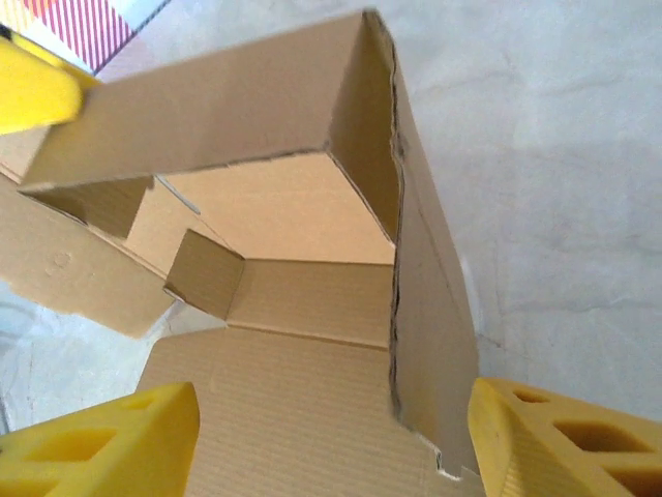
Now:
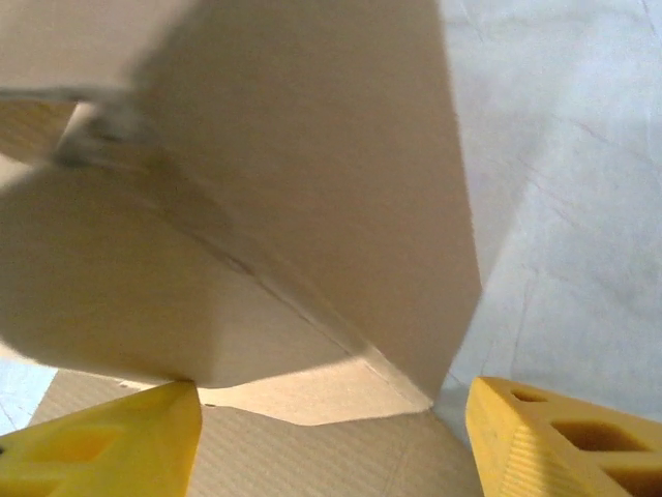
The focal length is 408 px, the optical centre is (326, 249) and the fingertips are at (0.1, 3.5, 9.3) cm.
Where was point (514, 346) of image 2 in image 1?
[495, 295]
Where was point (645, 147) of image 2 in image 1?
[540, 150]
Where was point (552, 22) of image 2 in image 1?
[461, 85]
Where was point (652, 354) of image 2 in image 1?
[583, 272]
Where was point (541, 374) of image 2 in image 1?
[517, 306]
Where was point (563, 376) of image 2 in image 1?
[532, 303]
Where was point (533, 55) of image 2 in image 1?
[453, 107]
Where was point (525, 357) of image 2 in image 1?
[505, 299]
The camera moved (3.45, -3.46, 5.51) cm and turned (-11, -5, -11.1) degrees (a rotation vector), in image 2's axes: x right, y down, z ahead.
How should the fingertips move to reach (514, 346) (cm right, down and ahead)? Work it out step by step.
Same point in image 1: (495, 295)
Lens distortion: small
Without the rotation = (495, 295) rotated by (11, 5, 11.1) degrees = (531, 253)
Shift in y = 253 - 346 = -93 px
Pixels from centre = 253 - 249 = 4 px
Depth = (focal length * move down - pixels from centre * move ahead) / shift = (408 * (-3.46) - 4 * 5.51) / (-93) = (-1411.68 - 22.04) / (-93) = -1433.72 / (-93) = 15.4 cm
Right of the camera = (x - centre x) * depth / focal length = (514 - 326) * 15.4 / 408 = 7.1 cm
Down from the camera = (y - centre y) * depth / focal length = (346 - 249) * 15.4 / 408 = 3.7 cm
Offset = (right, down, depth) - fingertips = (7.1, 3.7, 15.4) - (0.1, 3.5, 9.3) = (7.0, 0.2, 6.1) cm
Would closing now pinch that exact spot? no
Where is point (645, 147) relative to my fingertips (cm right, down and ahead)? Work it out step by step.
Same point in image 1: (540, 150)
Lens distortion: small
Without the rotation = (540, 150) rotated by (11, 5, 11.1) degrees = (628, 108)
Shift in y = 108 - 147 = -39 px
Pixels from centre = 108 - 249 = -141 px
Depth = (focal length * move down - pixels from centre * move ahead) / shift = (408 * (-3.46) - (-141) * 5.51) / (-39) = (-1411.68 - (-776.91)) / (-39) = -634.77 / (-39) = 16.3 cm
Right of the camera ≈ 13.0 cm
Down from the camera ≈ -4.1 cm
Offset = (right, down, depth) - fingertips = (13.0, -4.1, 16.3) - (0.1, 3.5, 9.3) = (12.9, -7.6, 7.0) cm
Would closing now pinch that exact spot? no
